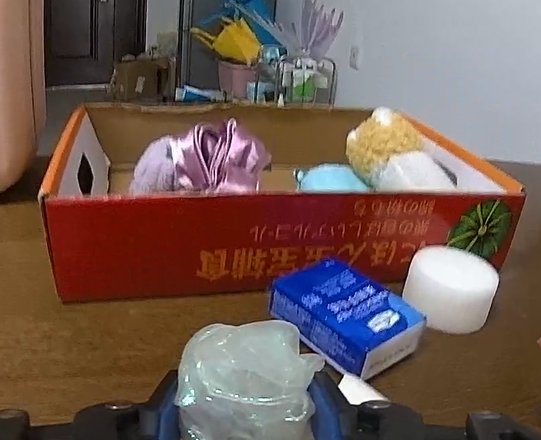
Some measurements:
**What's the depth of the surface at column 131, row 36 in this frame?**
It's about 171.4 inches away.

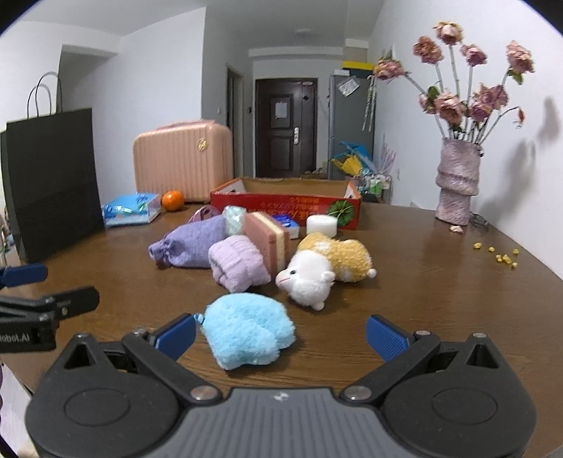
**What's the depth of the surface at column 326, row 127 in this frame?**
It's about 175.8 inches away.

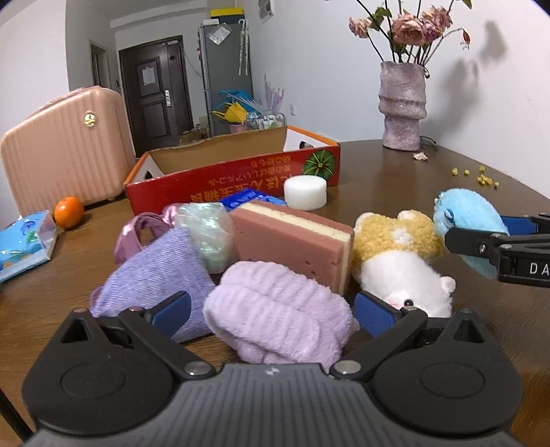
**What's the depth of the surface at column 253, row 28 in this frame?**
It's about 83.0 inches away.

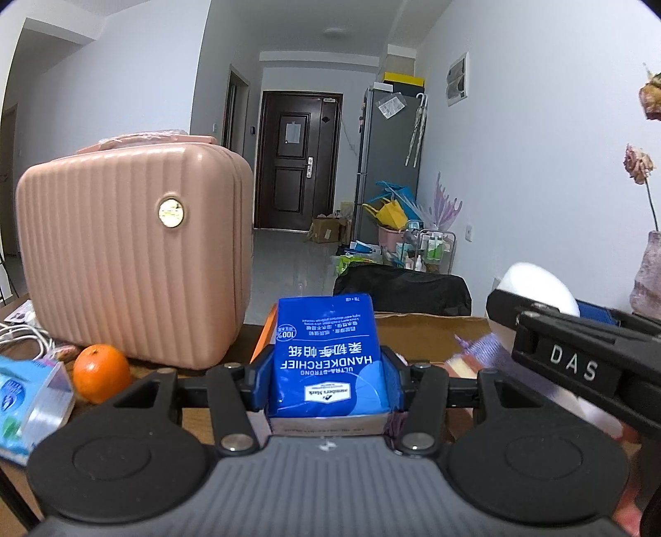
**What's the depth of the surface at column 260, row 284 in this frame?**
It's about 106.0 inches away.

